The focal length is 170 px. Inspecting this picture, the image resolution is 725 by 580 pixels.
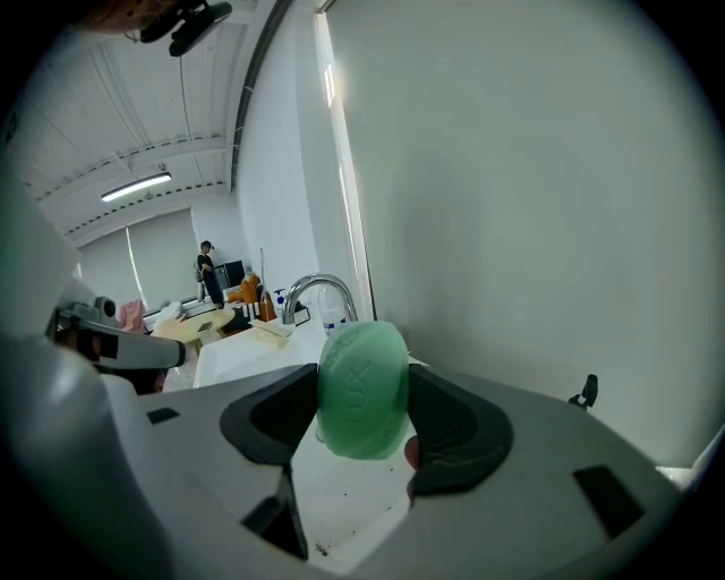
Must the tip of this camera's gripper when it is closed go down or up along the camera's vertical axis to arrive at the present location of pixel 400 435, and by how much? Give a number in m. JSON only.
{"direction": "down", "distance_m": 0.035}

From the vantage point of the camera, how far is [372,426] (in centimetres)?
7.7

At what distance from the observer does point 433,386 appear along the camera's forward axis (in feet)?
0.221

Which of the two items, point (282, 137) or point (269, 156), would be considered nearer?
point (282, 137)

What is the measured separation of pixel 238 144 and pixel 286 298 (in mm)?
2837

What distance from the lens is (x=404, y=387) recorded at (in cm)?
8.7

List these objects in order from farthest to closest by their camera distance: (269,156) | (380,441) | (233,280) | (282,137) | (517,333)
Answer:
(233,280) → (269,156) → (282,137) → (517,333) → (380,441)

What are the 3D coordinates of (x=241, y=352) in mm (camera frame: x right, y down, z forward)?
(-446, 248, 530)

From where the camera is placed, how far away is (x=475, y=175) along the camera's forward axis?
1.026 ft

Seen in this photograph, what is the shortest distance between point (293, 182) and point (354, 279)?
0.453 meters

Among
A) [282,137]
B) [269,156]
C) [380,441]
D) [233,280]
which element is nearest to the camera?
[380,441]

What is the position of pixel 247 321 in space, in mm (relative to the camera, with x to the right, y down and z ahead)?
(-1215, 375, 1584)

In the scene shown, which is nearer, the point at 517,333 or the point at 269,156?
the point at 517,333

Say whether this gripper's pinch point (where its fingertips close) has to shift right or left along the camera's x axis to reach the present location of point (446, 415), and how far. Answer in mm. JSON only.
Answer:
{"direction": "right", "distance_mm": 41}

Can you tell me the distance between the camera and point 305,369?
0.273ft

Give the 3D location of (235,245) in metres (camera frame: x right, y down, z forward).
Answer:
(-2.657, -0.833, 3.027)

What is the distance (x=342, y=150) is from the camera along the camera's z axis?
0.576 m

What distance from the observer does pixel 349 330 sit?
0.098 metres

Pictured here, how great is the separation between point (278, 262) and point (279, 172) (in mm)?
557

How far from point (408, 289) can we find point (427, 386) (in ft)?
1.736

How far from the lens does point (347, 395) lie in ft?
0.265

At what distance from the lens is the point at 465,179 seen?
0.334 metres

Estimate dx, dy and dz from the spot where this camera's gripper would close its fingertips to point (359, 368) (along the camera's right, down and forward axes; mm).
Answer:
(5, -9, -21)

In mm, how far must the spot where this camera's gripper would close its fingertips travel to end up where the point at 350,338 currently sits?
26

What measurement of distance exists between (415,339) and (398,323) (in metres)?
0.093

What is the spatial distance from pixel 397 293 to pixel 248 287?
220.5cm
